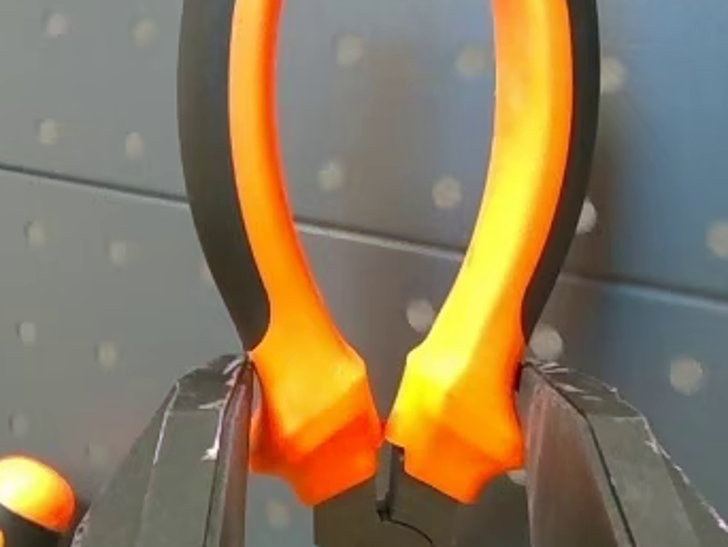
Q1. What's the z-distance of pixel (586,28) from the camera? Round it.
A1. 0.11 meters from the camera.

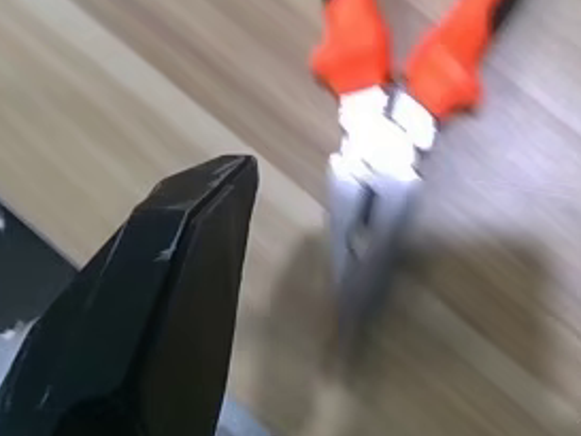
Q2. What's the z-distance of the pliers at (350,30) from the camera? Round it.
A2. 0.22 meters from the camera.

